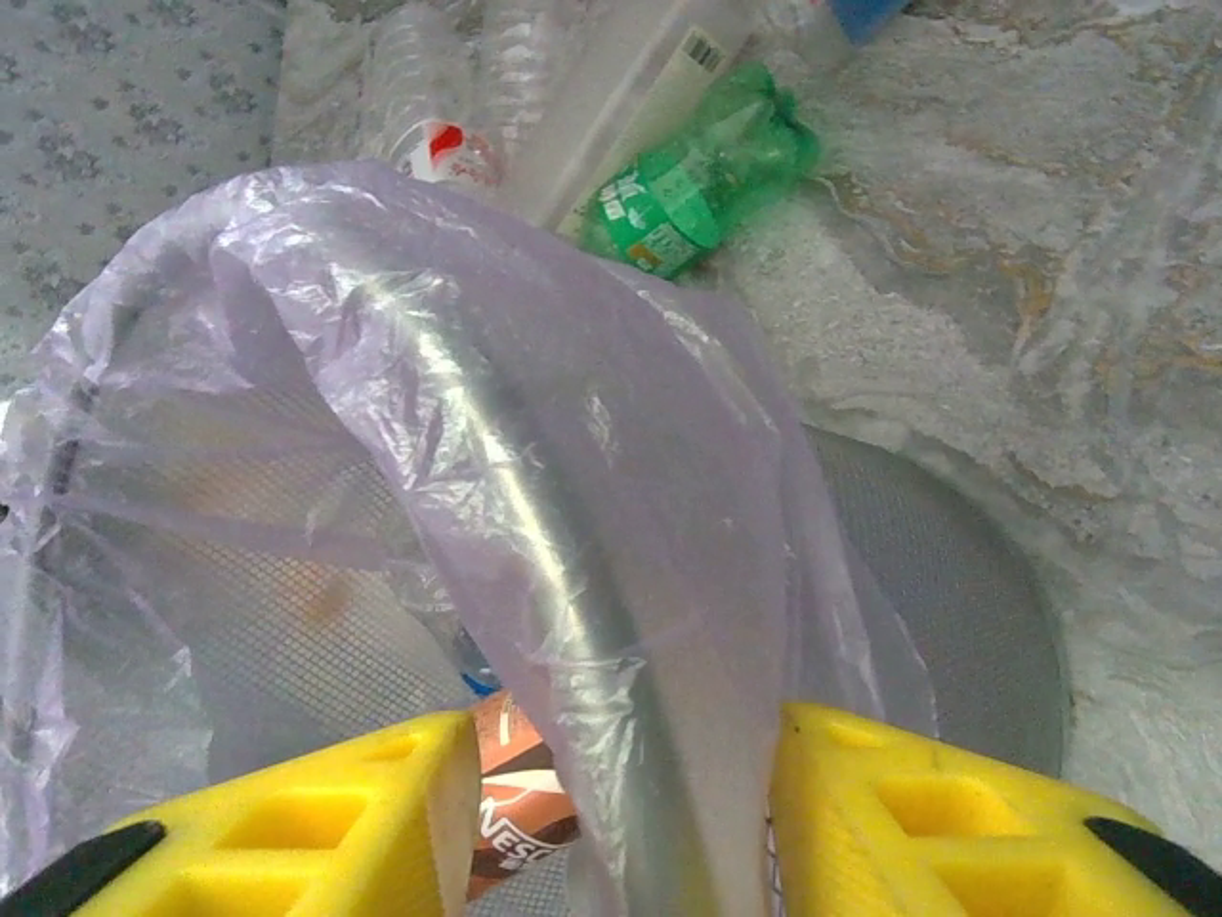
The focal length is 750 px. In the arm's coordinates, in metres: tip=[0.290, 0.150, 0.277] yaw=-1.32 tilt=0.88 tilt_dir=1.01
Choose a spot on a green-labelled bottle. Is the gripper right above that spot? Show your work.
Green-labelled bottle: pixel (745, 148)
Where the gripper would land: (1041, 620)
Error right in the image ≈ -0.091 m
Error up in the image ≈ 0.212 m
Image right, in the arm's axes = (cos(yaw), sin(yaw)) = (cos(-1.32), sin(-1.32)) = (0.248, -0.969)
Image up, in the arm's axes = (-sin(yaw), cos(yaw)) = (0.969, 0.248)
Move = error right × image right + error up × image up = -0.091 × (0.248, -0.969) + 0.212 × (0.969, 0.248) = (0.183, 0.141) m
New position = tip + move = (0.290, 0.150) + (0.183, 0.141) = (0.473, 0.291) m
Distance to move = √(0.183² + 0.141²) = 0.231 m
Lined up (within 0.02 m)? 0.231 ≥ 0.02, so no
